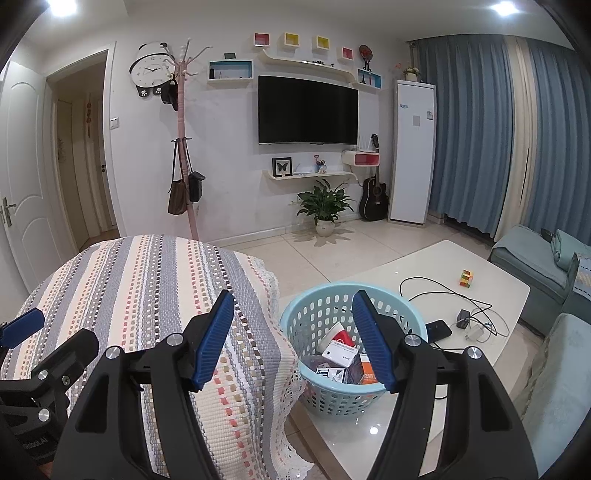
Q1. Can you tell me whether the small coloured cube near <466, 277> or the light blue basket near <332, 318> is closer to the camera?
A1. the light blue basket

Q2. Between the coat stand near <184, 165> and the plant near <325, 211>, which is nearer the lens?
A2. the coat stand

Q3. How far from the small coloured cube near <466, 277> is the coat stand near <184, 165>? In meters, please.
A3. 1.83 m

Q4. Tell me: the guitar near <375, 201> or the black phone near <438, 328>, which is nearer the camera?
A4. the black phone

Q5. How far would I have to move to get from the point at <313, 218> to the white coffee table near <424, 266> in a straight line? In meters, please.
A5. 1.50 m

